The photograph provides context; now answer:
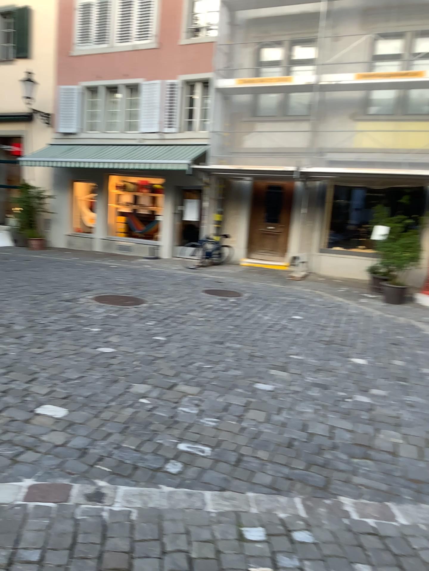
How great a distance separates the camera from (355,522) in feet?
7.28

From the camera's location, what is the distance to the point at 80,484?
2.30 meters

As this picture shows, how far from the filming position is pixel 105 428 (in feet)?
9.47

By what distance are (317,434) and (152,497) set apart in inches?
50.1

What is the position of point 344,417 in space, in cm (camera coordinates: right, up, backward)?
(94, -99, -340)

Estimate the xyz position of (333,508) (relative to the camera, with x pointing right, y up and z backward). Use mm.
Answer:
(582, -1121, -2311)

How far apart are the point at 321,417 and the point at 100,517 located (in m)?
1.81

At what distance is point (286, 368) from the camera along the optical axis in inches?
174

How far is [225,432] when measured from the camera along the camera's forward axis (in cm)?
299

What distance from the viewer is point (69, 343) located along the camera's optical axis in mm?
4492

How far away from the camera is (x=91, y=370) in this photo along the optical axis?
12.6ft

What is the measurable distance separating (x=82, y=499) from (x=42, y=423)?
0.84 meters

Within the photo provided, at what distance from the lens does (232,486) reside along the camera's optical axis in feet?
7.91

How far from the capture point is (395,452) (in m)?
2.94

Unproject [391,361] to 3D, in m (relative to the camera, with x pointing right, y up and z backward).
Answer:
(1.85, -0.86, -4.95)

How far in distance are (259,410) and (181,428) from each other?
655 millimetres
